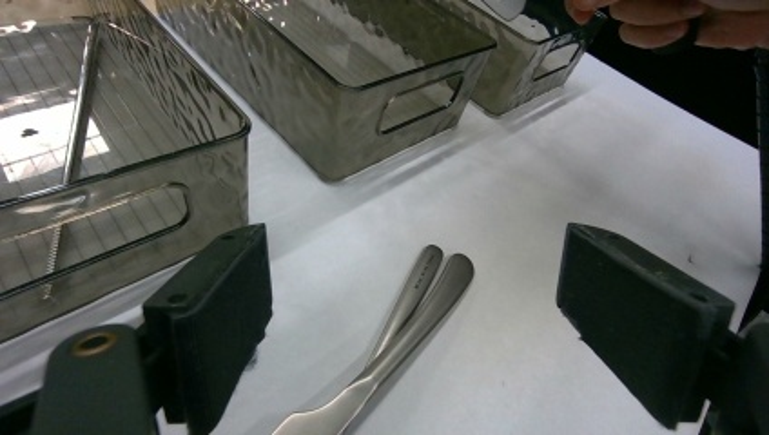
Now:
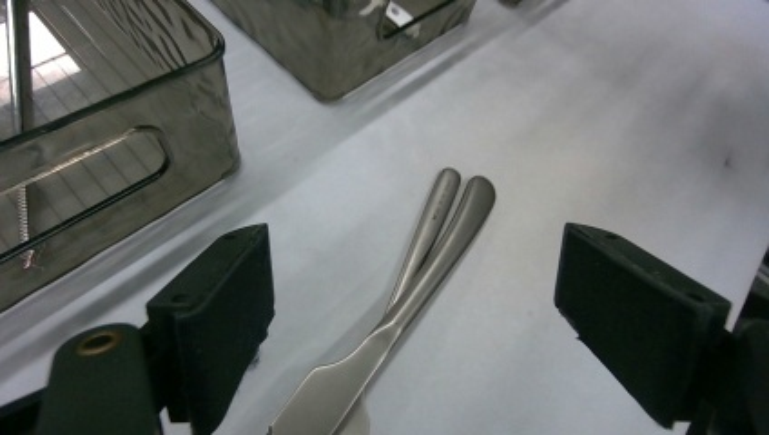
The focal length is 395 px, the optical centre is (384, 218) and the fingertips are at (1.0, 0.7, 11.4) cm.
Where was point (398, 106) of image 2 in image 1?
[391, 190]
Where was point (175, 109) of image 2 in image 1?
[200, 174]
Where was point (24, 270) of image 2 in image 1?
[42, 301]
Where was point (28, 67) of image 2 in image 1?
[83, 138]
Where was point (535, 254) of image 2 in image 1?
[510, 328]
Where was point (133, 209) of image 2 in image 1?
[148, 256]
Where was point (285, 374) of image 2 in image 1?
[263, 419]
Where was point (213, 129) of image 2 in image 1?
[228, 194]
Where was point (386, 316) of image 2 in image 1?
[365, 371]
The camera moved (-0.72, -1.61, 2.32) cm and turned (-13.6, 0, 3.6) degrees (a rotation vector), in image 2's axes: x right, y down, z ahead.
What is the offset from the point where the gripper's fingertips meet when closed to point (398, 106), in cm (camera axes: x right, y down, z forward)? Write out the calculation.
Match in image 1: (391, 190)
Lens distortion: small
Without the rotation = (391, 190) rotated by (13.6, 0, -3.6) degrees = (386, 92)
Parallax in y = 92 - 106 = -14 px
Pixels from centre = 92 - 218 = -126 px
Depth = (focal length · move down - pixels from centre · move ahead) / parallax = (395 · (-1.61) - (-126) · 2.32) / (-14) = (-635.95 - (-292.32)) / (-14) = -343.63 / (-14) = 24.5 cm
Right of the camera = (x - centre x) · depth / focal length = (398 - 384) · 24.5 / 395 = 0.9 cm
Down from the camera = (y - centre y) · depth / focal length = (106 - 218) · 24.5 / 395 = -6.9 cm
From the fingertips = (right, down, depth) - fingertips = (0.9, -6.9, 24.5) - (1.0, 0.7, 11.4) = (-0.1, -7.6, 13.1) cm
Between the fingers? no
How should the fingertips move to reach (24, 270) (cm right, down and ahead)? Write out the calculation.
Match in image 1: (42, 301)
Lens distortion: small
Without the rotation = (42, 301) rotated by (13.6, 0, -3.6) degrees = (54, 227)
Parallax in y = 227 - 270 = -43 px
Pixels from centre = 227 - 218 = 9 px
Depth = (focal length · move down - pixels from centre · move ahead) / parallax = (395 · (-1.61) - 9 · 2.32) / (-43) = (-635.95 - 20.88) / (-43) = -656.83 / (-43) = 15.3 cm
Right of the camera ≈ -14.1 cm
Down from the camera ≈ 2.1 cm
From the fingertips = (right, down, depth) - fingertips = (-14.1, 2.1, 15.3) - (1.0, 0.7, 11.4) = (-15.1, 1.4, 3.9) cm
Between the fingers? no
